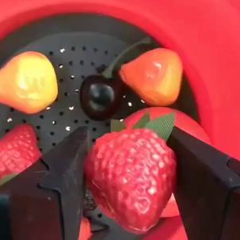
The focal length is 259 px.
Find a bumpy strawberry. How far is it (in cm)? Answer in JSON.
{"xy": [127, 168], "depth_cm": 8.0}
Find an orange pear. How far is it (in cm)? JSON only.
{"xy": [154, 74], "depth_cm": 13.0}
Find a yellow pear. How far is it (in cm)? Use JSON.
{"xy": [24, 81], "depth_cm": 12.3}
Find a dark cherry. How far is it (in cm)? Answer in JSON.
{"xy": [98, 95], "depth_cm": 13.5}
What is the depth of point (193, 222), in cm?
7.8
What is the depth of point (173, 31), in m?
0.128
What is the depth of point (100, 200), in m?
0.086
